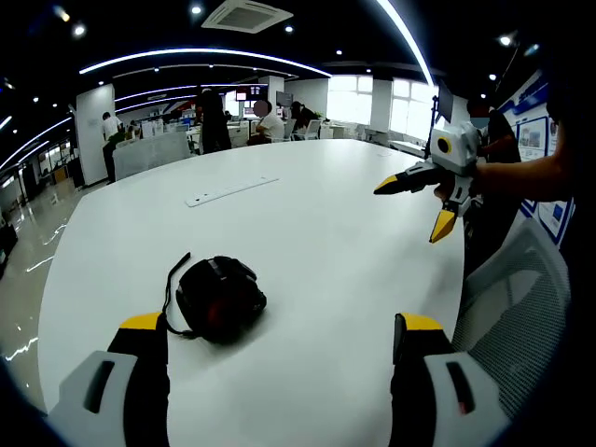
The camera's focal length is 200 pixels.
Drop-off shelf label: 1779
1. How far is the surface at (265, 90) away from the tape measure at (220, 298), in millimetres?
about 7568 millimeters
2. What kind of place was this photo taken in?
An open-plan office
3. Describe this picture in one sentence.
A gripper with yellow-tipped fingers is over a white table holding a dark object with a strap and a long white strip, while someone at the right holds another gripper and people are in the office behind.
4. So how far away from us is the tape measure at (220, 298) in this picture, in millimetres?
about 159 millimeters
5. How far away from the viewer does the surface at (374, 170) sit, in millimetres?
about 838 millimeters
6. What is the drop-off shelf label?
The drop-off shelf label is 1779.
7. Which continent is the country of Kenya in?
Kenya is in Africa.
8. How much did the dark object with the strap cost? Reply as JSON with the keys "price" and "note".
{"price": null, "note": "The price can't be told from the photo."}
